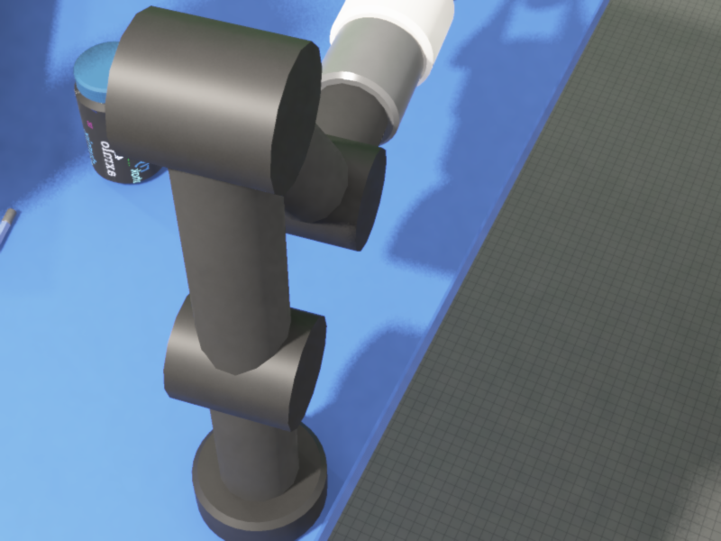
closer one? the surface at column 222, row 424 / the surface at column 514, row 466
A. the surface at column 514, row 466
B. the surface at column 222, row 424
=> B
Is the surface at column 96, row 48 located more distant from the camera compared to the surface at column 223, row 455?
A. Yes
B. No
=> A
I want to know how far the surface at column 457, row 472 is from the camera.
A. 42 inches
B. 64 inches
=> B
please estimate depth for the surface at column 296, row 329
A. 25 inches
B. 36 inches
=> A
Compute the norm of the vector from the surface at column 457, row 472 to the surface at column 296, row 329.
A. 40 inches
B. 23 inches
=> A
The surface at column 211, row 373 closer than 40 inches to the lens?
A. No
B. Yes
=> B
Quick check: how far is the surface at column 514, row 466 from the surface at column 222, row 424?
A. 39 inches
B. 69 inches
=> A
